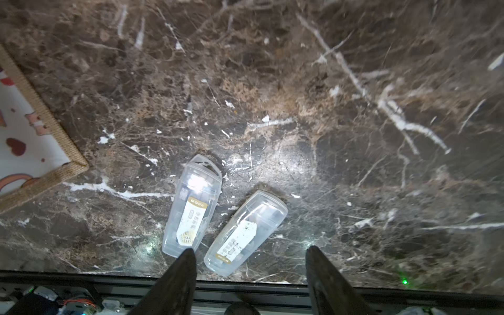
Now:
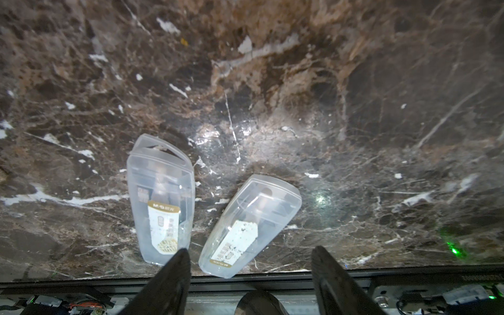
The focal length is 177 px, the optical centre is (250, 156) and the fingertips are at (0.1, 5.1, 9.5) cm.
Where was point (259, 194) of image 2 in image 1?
[261, 202]
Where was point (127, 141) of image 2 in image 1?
[184, 157]
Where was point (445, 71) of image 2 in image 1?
[365, 146]
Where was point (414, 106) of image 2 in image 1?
[352, 161]
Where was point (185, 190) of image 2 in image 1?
[214, 193]
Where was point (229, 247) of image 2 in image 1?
[233, 243]
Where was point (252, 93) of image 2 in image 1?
[266, 141]
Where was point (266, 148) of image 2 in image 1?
[268, 174]
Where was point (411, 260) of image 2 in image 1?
[368, 280]
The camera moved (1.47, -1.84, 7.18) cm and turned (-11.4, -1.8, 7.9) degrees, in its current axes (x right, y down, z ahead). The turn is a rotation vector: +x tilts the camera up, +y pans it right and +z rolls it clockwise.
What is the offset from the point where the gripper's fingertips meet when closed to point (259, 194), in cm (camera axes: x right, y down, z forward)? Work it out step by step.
In image 1: (261, 202)
Lens distortion: small, but non-square pixels can throw off triangulation
Estimated depth ≈ 11.7 cm
Right of the camera ≈ 0.6 cm
Down from the camera ≈ 2.3 cm
Offset = (right, down, depth) − fingertips = (0.6, 2.3, 11.7) − (0.1, 5.1, 9.5) = (0.5, -2.8, 2.2) cm
Between the fingers? no
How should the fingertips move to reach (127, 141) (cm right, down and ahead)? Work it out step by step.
In image 1: (184, 157)
Lens distortion: small
Corrected for the turn = (184, 157) rotated by (11.4, 1.8, -7.9) degrees = (188, 130)
Shift in x = 188 − 127 = 61 px
Pixels from centre = 188 − 250 = -62 px
Depth = (focal length × move right − pixels from centre × move ahead) ÷ shift = (177 × 1.47 − (-62) × 7.18) ÷ 61 = (260.19 − (-445.16)) ÷ 61 = 705.35 ÷ 61 = 11.6 cm
Right of the camera = (x − centre x) × depth ÷ focal length = (127 − 250) × 11.6 ÷ 177 = -8.1 cm
Down from the camera = (y − centre y) × depth ÷ focal length = (141 − 156) × 11.6 ÷ 177 = -1.0 cm
Offset = (right, down, depth) − fingertips = (-8.1, -1.0, 11.6) − (0.1, 5.1, 9.5) = (-8.2, -6.1, 2.1) cm
Between the fingers? no
